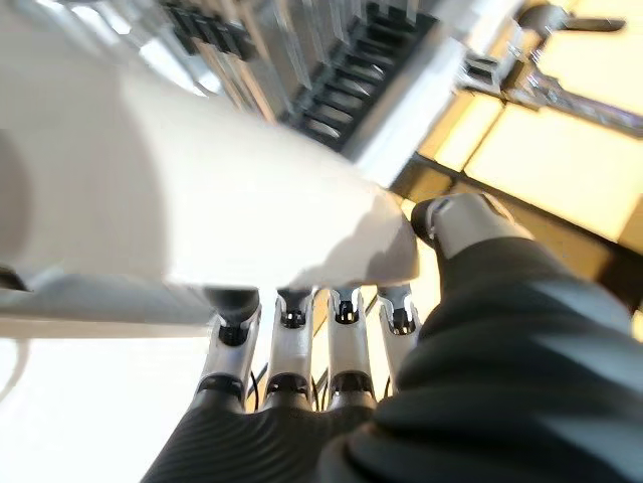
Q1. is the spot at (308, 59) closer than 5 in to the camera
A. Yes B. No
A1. B

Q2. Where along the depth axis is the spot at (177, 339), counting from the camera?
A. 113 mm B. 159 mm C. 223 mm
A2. C

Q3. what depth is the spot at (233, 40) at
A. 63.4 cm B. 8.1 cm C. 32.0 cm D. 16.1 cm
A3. D

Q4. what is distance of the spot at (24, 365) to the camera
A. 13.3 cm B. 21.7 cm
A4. A

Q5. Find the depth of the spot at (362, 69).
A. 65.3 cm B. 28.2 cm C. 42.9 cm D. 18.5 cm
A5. B

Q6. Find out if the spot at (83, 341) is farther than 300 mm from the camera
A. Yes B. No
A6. B

